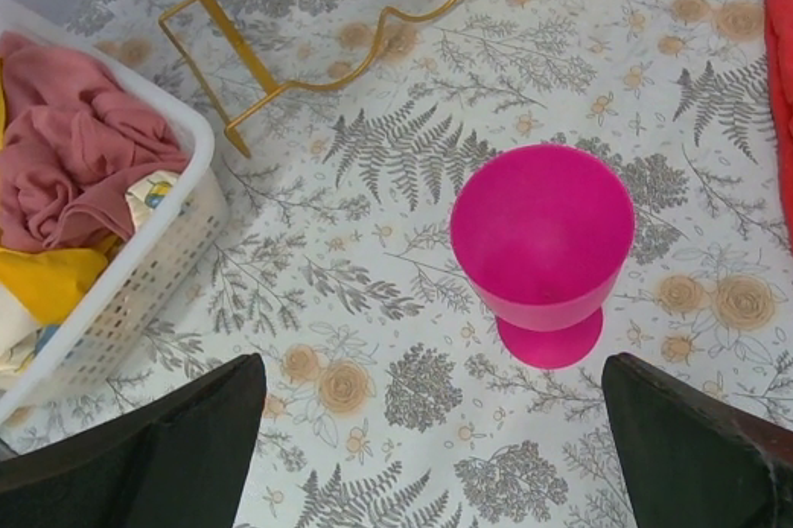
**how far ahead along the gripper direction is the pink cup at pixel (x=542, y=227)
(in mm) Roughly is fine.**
173

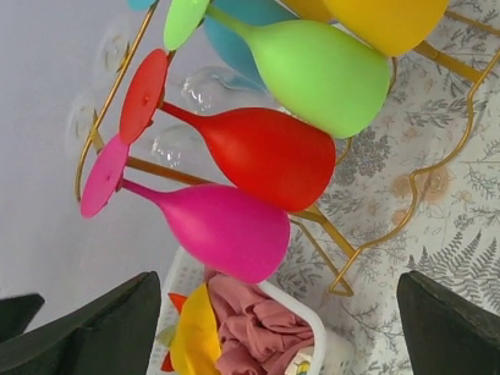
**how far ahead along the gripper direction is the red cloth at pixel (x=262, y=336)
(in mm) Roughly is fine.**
163

